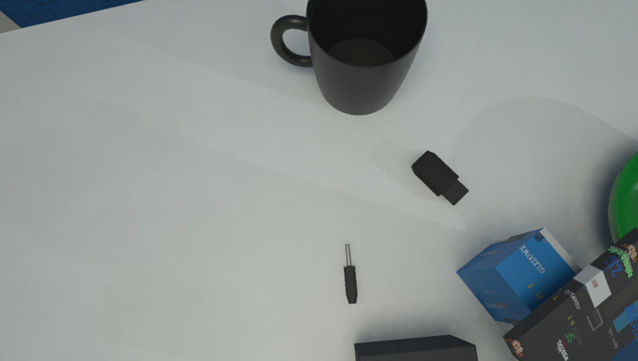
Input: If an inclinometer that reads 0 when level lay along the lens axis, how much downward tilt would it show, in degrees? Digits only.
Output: 76
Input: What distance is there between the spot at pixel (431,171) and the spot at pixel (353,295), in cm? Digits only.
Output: 11.7
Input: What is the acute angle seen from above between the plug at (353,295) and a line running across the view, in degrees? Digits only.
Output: 86
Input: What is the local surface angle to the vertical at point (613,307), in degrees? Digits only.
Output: 56
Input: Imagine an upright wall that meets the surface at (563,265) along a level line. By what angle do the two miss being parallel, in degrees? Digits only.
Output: 90
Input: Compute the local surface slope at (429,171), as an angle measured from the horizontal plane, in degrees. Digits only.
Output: 0
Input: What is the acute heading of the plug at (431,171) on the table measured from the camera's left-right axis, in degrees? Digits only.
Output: 47
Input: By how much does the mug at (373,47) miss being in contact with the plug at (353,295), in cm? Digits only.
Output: 11.2
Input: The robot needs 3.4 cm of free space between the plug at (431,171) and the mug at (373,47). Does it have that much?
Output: Yes.
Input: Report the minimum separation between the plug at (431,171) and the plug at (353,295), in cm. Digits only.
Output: 8.1
